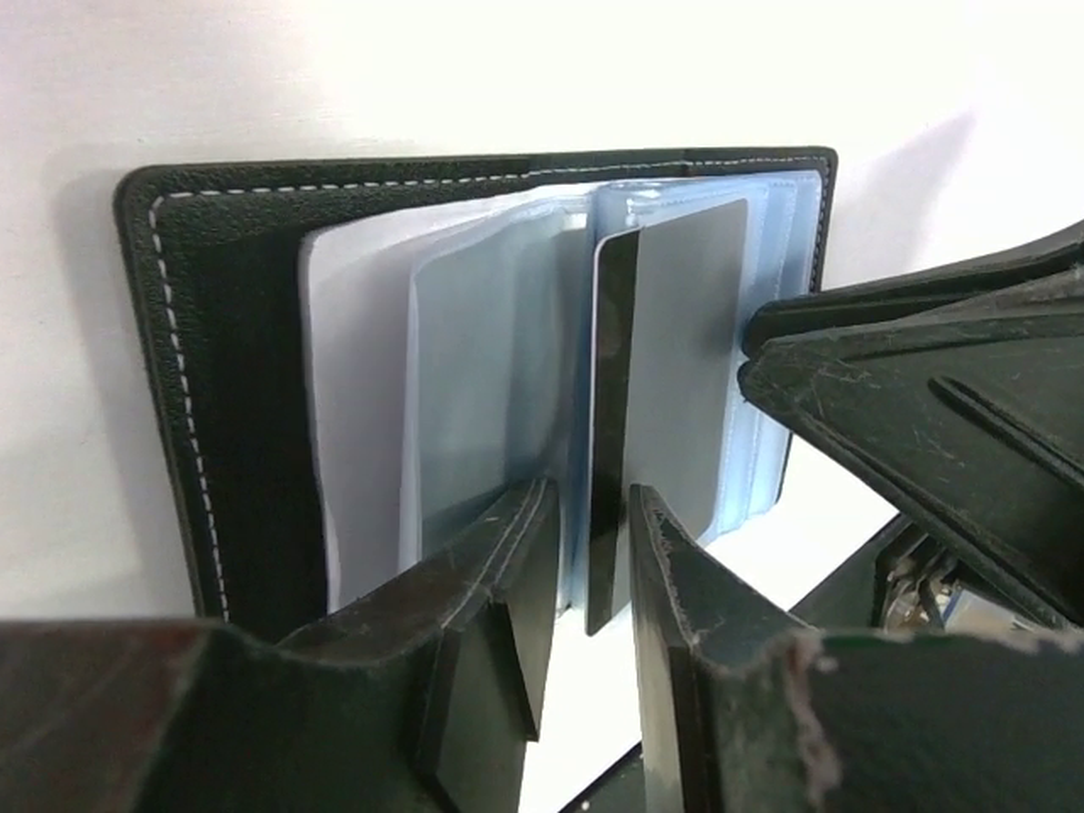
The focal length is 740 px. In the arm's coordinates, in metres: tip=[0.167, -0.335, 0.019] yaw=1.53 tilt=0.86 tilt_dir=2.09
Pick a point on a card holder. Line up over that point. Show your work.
Card holder: pixel (224, 339)
Where the gripper would land: (588, 495)
Offset right in the picture ≈ -0.058 m
Offset up in the picture ≈ 0.048 m
Picture right, in the arm's axes = (cos(yaw), sin(yaw)) = (cos(1.53), sin(1.53)) = (0.041, 0.999)
Picture up, in the arm's axes = (-sin(yaw), cos(yaw)) = (-0.999, 0.041)
Move = offset right * picture right + offset up * picture up = -0.058 * (0.041, 0.999) + 0.048 * (-0.999, 0.041) = (-0.050, -0.056) m
Target = tip + move = (0.167, -0.335) + (-0.050, -0.056) = (0.117, -0.391) m
Length of the move = sqrt((-0.050)^2 + (-0.056)^2) = 0.075 m
Lined up before the move (within 0.02 m)? 0.075 >= 0.02, so no
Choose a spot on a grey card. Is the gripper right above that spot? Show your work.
Grey card: pixel (681, 356)
Where the gripper would land: (588, 495)
Offset right in the picture ≈ 0.029 m
Offset up in the picture ≈ 0.021 m
Picture right, in the arm's axes = (cos(yaw), sin(yaw)) = (cos(1.53), sin(1.53)) = (0.041, 0.999)
Picture up, in the arm's axes = (-sin(yaw), cos(yaw)) = (-0.999, 0.041)
Move = offset right * picture right + offset up * picture up = 0.029 * (0.041, 0.999) + 0.021 * (-0.999, 0.041) = (-0.020, 0.030) m
Target = tip + move = (0.167, -0.335) + (-0.020, 0.030) = (0.147, -0.305) m
Length of the move = sqrt((-0.020)^2 + 0.030^2) = 0.036 m
Lined up (within 0.02 m)? 0.036 >= 0.02, so no
